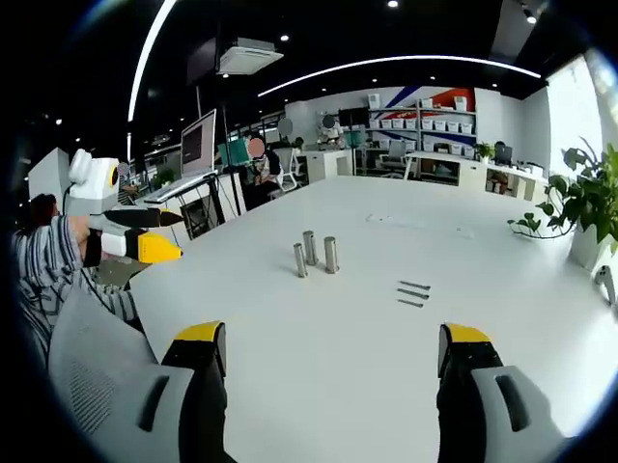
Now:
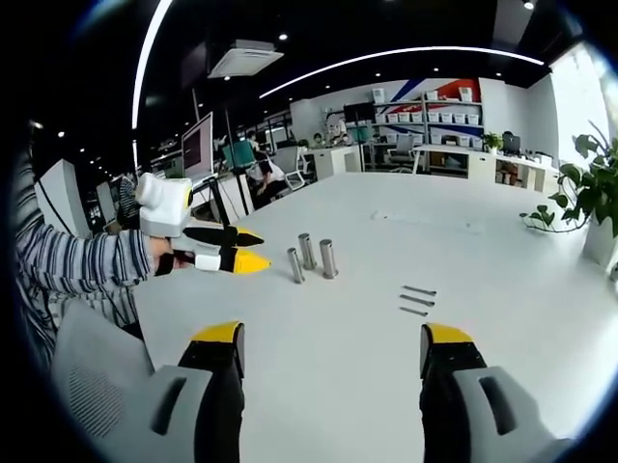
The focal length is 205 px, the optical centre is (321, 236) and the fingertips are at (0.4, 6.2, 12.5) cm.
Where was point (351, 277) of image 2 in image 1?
[351, 272]
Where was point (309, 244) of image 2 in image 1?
[313, 241]
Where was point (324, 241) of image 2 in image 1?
[328, 238]
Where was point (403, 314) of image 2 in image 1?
[400, 306]
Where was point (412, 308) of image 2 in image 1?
[408, 300]
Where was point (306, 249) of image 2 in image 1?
[309, 245]
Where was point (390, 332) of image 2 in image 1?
[390, 321]
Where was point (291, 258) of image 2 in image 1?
[296, 253]
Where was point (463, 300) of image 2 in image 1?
[457, 295]
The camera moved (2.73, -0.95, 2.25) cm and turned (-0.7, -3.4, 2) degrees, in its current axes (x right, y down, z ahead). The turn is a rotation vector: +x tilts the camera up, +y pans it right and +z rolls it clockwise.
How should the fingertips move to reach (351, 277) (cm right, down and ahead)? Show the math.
In image 1: (351, 272)
Lens distortion: small
Corrected for the turn = (351, 272) rotated by (0.7, 3.4, -2) degrees = (365, 269)
Disparity in x = 365 - 351 = 14 px
Pixels from centre = 365 - 321 = 44 px
Depth = (focal length × move right - pixels from centre × move ahead) / disparity = (205 × 2.73 - 44 × 2.25) / 14 = (559.65 - 99) / 14 = 460.65 / 14 = 32.9 cm
Right of the camera ≈ 4.8 cm
Down from the camera ≈ 6.8 cm
Offset = (right, down, depth) - fingertips = (4.8, 6.8, 32.9) - (0.4, 6.2, 12.5) = (4.4, 0.6, 20.4) cm
Between the fingers? no
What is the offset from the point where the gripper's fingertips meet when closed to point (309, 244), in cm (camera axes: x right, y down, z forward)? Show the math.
In image 1: (313, 241)
Lens distortion: small
Corrected for the turn = (313, 241) rotated by (0.7, 3.4, -2) degrees = (325, 239)
Disparity in x = 325 - 309 = 16 px
Pixels from centre = 325 - 321 = 4 px
Depth = (focal length × move right - pixels from centre × move ahead) / disparity = (205 × 2.73 - 4 × 2.25) / 16 = (559.65 - 9) / 16 = 550.65 / 16 = 34.4 cm
Right of the camera = (x - centre x) × depth / focal length = (309 - 321) × 34.4 / 205 = -2.0 cm
Down from the camera = (y - centre y) × depth / focal length = (244 - 236) × 34.4 / 205 = 1.3 cm
Offset = (right, down, depth) - fingertips = (-2.0, 1.3, 34.4) - (0.4, 6.2, 12.5) = (-2.4, -4.9, 21.9) cm
Between the fingers? no
